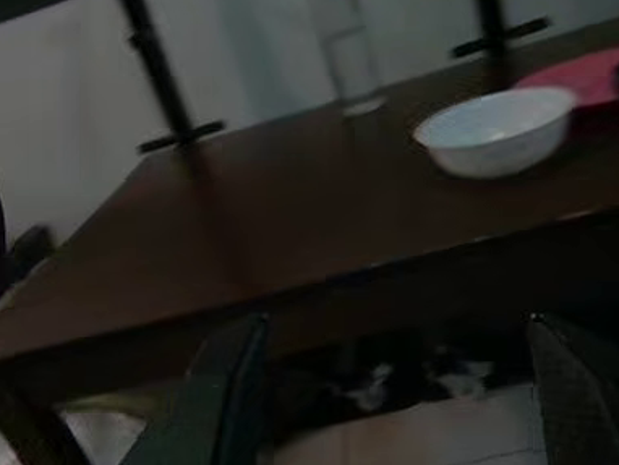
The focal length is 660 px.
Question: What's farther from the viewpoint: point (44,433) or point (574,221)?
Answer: point (44,433)

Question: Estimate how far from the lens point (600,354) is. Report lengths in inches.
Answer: 3

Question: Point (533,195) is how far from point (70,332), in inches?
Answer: 16

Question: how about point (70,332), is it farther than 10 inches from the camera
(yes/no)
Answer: Yes.

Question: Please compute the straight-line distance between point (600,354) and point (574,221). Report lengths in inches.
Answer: 16

